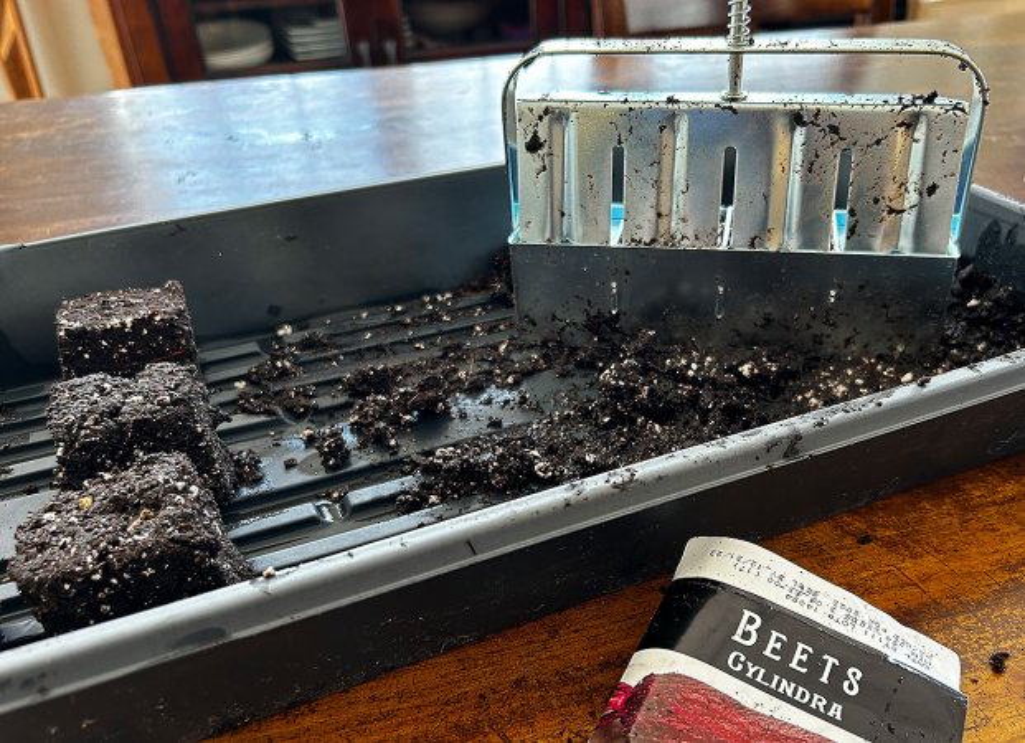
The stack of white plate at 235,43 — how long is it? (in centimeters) 24cm
